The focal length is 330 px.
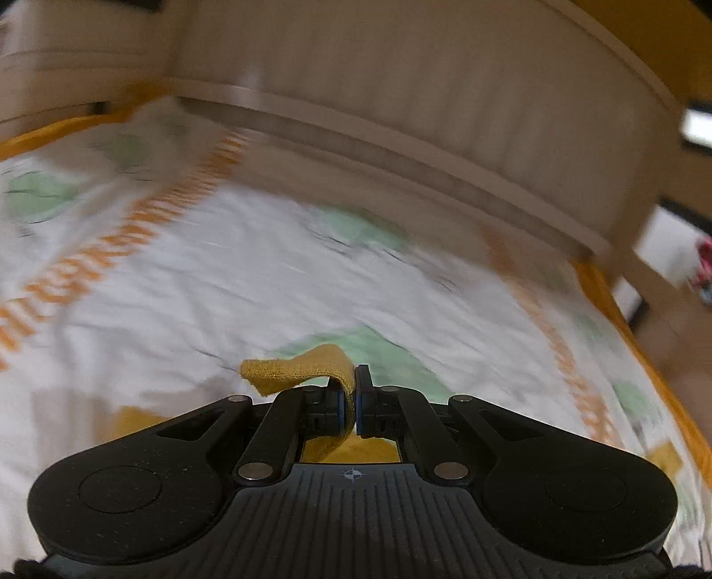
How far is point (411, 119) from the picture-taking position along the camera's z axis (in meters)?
0.969

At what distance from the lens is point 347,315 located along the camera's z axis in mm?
490

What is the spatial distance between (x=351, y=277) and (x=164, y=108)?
0.791 m

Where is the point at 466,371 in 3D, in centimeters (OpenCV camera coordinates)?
(16.4, 10.4, 45.2)

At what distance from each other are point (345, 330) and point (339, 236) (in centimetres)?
30.7

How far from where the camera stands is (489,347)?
522mm

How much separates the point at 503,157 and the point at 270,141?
786mm

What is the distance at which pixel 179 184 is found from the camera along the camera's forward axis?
65.4 cm

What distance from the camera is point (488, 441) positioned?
0.227 ft

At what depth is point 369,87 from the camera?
927 mm

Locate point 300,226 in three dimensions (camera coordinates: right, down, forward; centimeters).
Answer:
(-11.1, -15.5, 69.6)

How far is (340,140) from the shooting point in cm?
100.9

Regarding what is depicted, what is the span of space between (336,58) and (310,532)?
1.174 metres

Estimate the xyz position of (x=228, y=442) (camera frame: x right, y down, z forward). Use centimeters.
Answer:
(-3.1, 3.6, 7.3)

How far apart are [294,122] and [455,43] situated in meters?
0.615

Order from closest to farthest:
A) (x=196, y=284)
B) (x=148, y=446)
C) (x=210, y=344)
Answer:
(x=148, y=446) < (x=210, y=344) < (x=196, y=284)

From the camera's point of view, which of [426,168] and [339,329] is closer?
[339,329]

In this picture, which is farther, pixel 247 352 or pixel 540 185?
pixel 540 185

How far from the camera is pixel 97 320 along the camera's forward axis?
0.301 m

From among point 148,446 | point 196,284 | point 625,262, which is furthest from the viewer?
point 625,262

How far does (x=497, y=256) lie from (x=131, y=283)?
0.900 metres

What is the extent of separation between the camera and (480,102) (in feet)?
3.001

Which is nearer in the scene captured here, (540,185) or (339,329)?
(339,329)
